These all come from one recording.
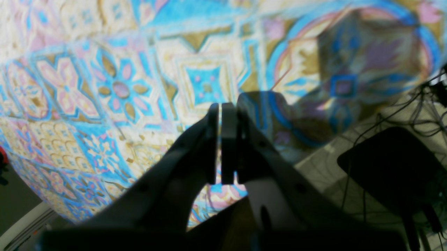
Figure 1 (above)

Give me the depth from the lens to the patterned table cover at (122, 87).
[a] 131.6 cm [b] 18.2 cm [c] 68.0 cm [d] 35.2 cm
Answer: b
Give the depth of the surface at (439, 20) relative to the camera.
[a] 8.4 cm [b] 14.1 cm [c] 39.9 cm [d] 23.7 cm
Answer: a
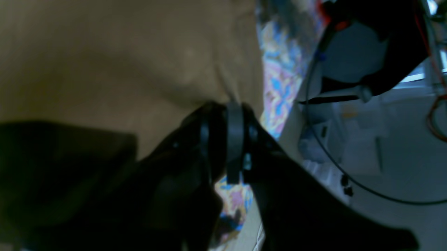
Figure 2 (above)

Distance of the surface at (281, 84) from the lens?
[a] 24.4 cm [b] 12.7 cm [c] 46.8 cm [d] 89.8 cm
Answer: a
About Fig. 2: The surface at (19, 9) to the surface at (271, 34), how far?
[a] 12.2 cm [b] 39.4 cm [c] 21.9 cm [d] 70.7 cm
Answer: c
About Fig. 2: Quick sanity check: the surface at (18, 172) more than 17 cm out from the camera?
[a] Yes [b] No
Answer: b
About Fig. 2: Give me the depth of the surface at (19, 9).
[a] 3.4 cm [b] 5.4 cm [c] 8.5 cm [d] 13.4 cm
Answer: c
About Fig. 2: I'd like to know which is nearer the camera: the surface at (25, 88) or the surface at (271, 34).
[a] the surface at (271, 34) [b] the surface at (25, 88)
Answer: b
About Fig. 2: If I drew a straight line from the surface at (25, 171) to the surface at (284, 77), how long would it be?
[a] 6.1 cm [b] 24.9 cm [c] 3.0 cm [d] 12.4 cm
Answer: b
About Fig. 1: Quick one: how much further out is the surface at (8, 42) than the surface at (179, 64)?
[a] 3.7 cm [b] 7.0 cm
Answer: b
